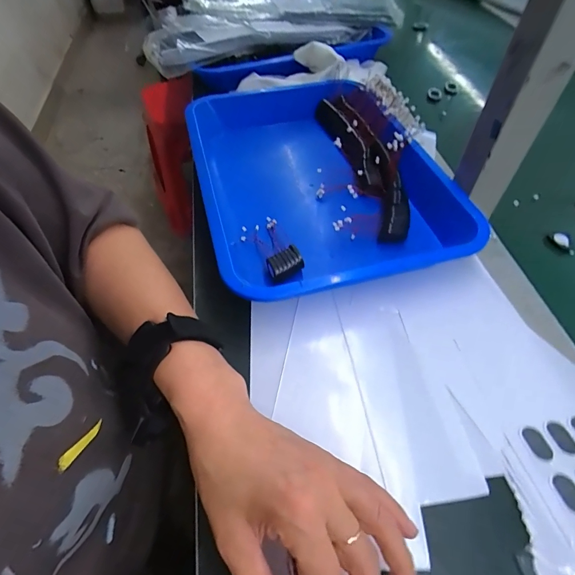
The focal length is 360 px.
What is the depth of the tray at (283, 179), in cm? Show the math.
Endpoints: (220, 275), (484, 217)
Physical span ≈ 33.0 cm
Span in pixels = √((484 - 220)² + (275 - 217)²) = 270 px
Distance = focal length × physical span / span in pixels = 360 × 33.0 / 270 = 44.0 cm
